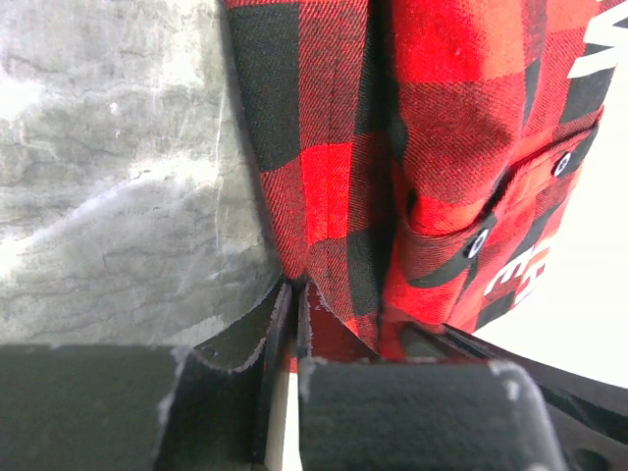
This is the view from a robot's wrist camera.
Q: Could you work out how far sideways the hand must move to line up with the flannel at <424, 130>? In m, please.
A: Approximately 0.040 m to the right.
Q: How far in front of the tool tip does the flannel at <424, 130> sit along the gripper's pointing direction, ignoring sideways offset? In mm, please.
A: 18 mm in the pointing direction.
